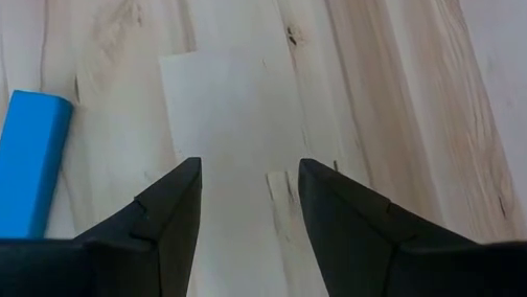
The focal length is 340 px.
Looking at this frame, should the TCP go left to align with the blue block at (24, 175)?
Yes
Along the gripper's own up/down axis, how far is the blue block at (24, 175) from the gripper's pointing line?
0.025 meters down
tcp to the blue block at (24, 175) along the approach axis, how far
~0.038 meters
